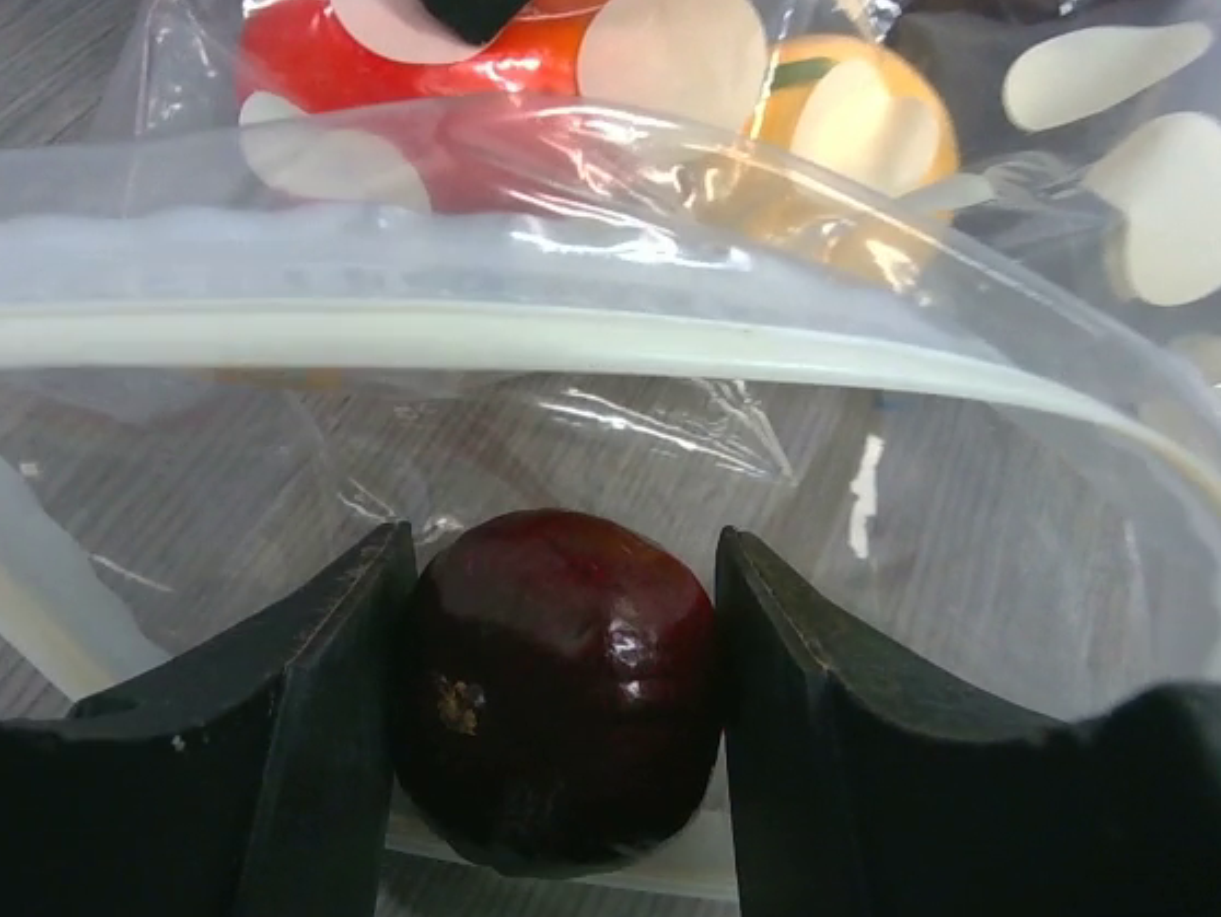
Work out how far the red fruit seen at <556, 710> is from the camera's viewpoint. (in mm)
about 103mm
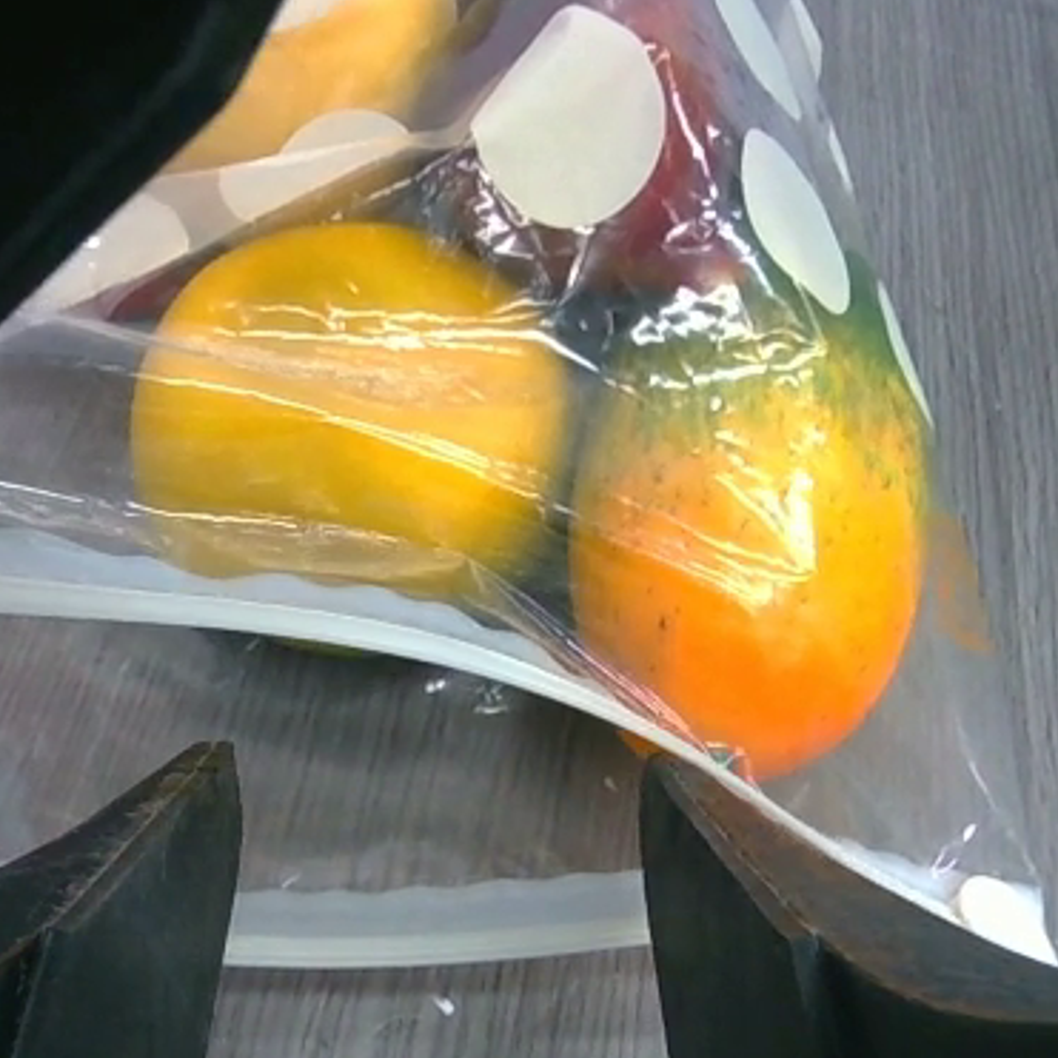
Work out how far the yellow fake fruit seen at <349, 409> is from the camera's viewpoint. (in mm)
about 155mm
